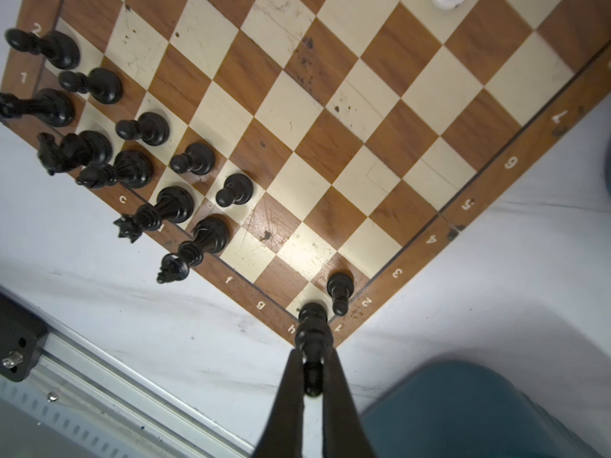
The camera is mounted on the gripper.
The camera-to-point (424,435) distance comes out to 141mm.
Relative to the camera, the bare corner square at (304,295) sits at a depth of 159mm.
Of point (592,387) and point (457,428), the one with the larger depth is point (592,387).
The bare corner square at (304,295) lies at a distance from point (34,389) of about 285mm.
